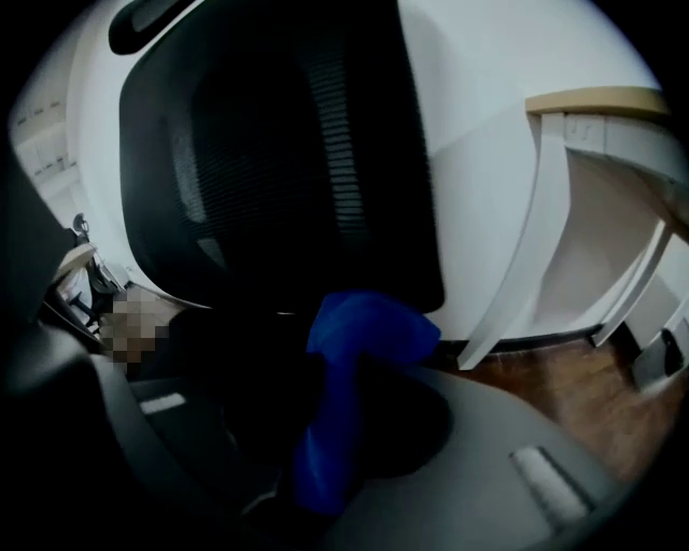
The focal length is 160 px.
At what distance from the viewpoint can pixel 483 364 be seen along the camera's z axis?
345mm

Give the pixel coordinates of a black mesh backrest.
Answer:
(270,141)

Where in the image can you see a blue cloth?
[371,328]
